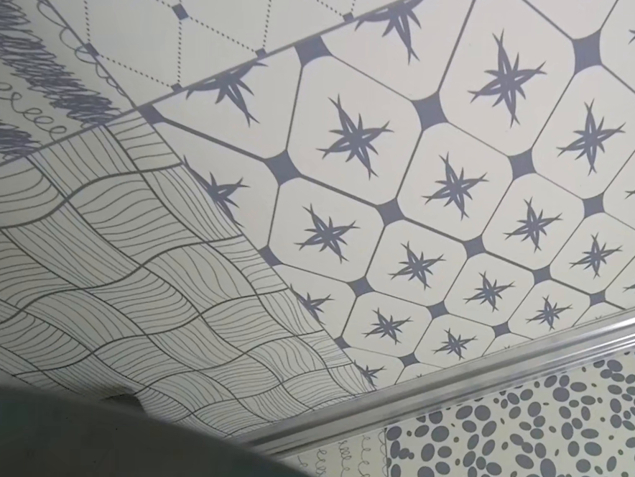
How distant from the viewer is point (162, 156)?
0.371 metres

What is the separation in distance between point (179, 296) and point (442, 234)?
233 millimetres

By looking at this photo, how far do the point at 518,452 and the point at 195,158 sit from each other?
0.410 meters

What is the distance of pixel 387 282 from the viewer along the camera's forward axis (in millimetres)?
454

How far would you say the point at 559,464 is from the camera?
0.445 m

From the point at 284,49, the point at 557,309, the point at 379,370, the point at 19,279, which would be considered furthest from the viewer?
the point at 379,370

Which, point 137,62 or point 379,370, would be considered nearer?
point 137,62

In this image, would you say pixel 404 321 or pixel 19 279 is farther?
pixel 404 321

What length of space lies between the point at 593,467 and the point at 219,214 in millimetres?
420

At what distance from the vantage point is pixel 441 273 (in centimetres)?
44.8

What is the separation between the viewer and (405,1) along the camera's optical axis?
0.965 ft

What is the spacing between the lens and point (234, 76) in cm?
33.2

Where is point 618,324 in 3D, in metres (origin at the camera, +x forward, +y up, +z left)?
(0.482, -0.089, -0.343)

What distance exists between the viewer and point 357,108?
0.341 meters

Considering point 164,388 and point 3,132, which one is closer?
point 3,132

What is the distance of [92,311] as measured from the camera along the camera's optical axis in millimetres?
478

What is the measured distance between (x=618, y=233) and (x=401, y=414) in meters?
0.320

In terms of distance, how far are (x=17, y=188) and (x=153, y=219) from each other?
0.078 metres

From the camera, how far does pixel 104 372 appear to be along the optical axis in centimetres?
53.9

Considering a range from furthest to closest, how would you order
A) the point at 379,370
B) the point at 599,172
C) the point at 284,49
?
the point at 379,370
the point at 599,172
the point at 284,49

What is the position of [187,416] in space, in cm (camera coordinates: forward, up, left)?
(60.5, -19.4, 14.2)

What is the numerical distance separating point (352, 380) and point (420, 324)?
11.9cm

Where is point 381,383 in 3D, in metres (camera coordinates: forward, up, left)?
(0.573, -0.163, -0.078)
